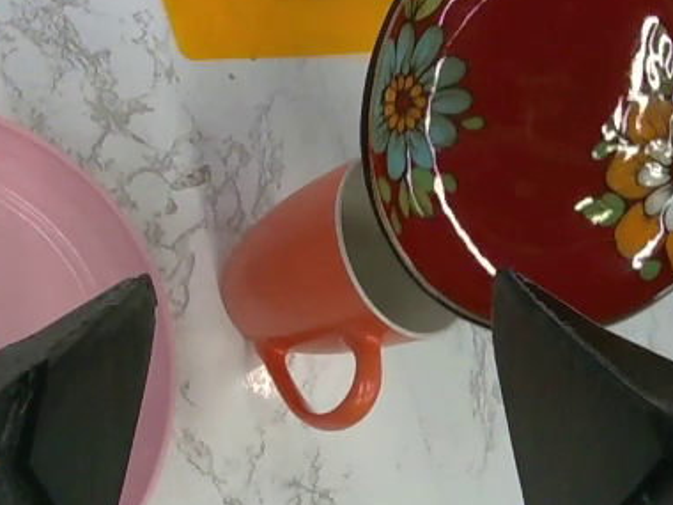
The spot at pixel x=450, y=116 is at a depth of 23.2 cm.
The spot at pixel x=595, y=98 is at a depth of 24.5 cm.
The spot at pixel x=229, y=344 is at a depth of 34.2 cm.
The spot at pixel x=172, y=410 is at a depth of 28.1 cm.
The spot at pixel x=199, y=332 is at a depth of 33.2 cm.
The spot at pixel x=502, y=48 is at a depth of 23.0 cm.
